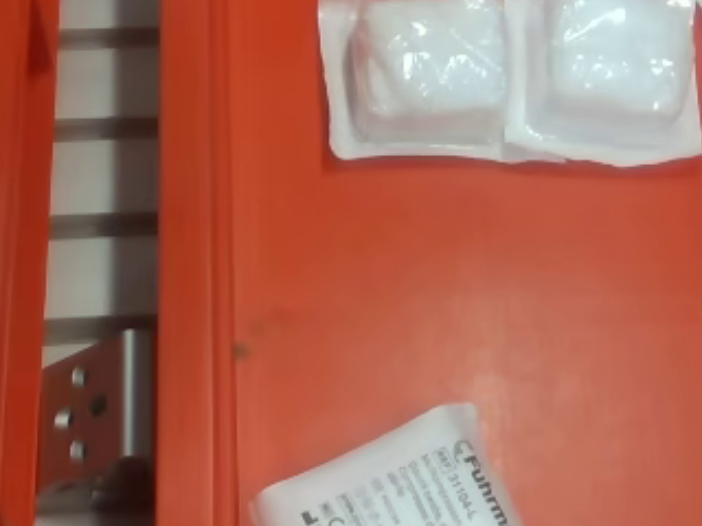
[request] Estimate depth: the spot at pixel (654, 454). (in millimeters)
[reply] 434 mm.
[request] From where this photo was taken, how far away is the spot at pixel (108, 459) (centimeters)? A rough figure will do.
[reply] 39 cm.
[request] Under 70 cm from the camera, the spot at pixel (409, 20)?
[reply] Yes.
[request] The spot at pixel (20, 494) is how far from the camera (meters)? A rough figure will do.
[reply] 0.39 m.
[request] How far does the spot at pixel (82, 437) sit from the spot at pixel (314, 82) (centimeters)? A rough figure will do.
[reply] 16 cm.
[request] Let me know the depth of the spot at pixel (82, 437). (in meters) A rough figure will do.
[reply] 0.40 m.
